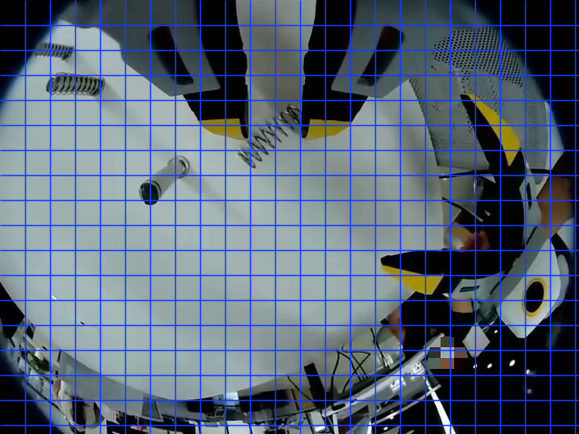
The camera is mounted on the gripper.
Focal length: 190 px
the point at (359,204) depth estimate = 6.8 in
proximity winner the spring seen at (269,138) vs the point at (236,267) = the spring seen at (269,138)
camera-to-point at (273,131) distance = 4.9 in
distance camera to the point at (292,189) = 5.9 in
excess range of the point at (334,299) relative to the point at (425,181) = 2.3 in
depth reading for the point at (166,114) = 3.9 in
